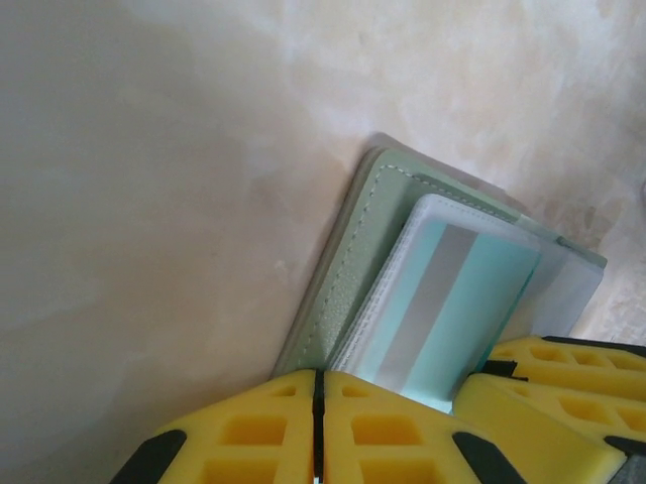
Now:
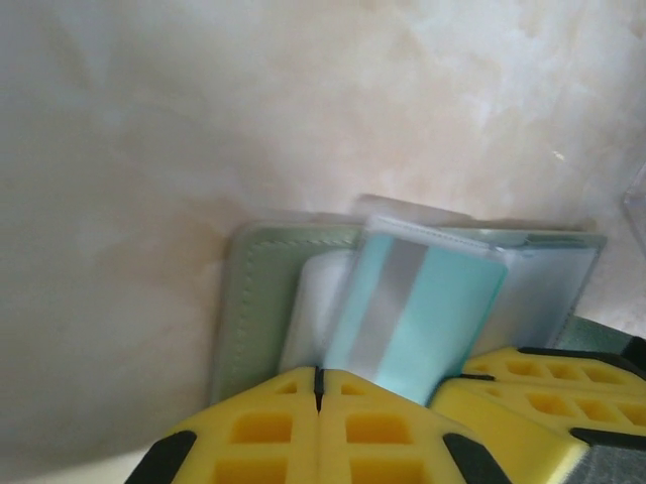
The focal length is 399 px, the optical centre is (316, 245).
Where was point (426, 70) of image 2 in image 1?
[525, 36]
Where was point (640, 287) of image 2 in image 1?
[641, 274]
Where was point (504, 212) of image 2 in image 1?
[557, 183]
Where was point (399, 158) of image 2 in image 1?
[492, 119]
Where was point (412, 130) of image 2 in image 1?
[505, 93]
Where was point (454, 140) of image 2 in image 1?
[533, 107]
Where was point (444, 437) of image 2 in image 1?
on the gripper
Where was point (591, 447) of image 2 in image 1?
moved
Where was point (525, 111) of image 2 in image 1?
[587, 87]
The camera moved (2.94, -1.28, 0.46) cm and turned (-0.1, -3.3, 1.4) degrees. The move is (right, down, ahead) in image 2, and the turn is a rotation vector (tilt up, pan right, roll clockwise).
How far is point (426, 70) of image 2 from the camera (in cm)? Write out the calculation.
In image 1: (525, 36)
Lens distortion: small
Without the rotation = (525, 36) rotated by (0.1, 3.3, -1.4) degrees = (550, 23)
Disparity in x = 550 − 426 = 124 px
Pixels from centre = 550 − 316 = 234 px
Depth = (focal length × move right − pixels from centre × move ahead) / disparity = (399 × 2.94 − 234 × 0.46) / 124 = (1173.06 − 107.64) / 124 = 1065.42 / 124 = 8.6 cm
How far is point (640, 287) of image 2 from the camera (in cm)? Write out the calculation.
In image 1: (641, 274)
Lens distortion: small
Without the rotation = (641, 274) rotated by (0.1, 3.3, -1.4) degrees = (682, 266)
Disparity in x = 682 − 640 = 42 px
Pixels from centre = 682 − 316 = 366 px
Depth = (focal length × move right − pixels from centre × move ahead) / disparity = (399 × 2.94 − 366 × 0.46) / 42 = (1173.06 − 168.36) / 42 = 1004.7 / 42 = 23.9 cm
